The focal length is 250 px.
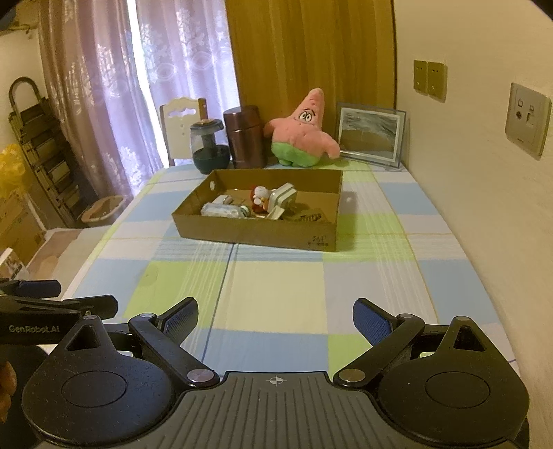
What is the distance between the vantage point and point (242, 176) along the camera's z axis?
25.61 inches

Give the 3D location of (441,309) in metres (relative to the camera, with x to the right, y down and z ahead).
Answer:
(0.254, 0.109, 0.329)

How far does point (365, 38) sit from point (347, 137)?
0.334 m

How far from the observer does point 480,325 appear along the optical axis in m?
0.288

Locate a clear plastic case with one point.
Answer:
(225, 210)

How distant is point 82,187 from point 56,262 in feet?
4.252

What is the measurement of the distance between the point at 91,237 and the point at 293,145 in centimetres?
109.6

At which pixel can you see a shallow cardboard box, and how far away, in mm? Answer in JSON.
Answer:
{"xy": [256, 235], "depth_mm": 479}

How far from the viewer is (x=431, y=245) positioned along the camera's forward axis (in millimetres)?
436

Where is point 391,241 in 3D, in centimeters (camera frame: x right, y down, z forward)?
(22.0, 0.5, 46.3)

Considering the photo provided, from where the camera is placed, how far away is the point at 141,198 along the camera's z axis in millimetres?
722

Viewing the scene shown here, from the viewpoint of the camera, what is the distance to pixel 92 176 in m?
1.827

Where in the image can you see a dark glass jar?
(209, 147)

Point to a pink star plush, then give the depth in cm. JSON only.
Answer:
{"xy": [301, 130], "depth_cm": 66.7}

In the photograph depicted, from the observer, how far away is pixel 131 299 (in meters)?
0.413

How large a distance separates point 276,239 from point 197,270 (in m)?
0.158

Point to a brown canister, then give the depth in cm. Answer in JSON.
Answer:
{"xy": [244, 136], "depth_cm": 70.5}

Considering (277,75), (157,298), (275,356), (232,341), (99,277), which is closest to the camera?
(275,356)

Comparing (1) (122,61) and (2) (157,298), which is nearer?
(2) (157,298)

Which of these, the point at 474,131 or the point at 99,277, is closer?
the point at 474,131

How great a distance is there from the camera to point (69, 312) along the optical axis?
0.404 feet

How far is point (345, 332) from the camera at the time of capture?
0.333 metres
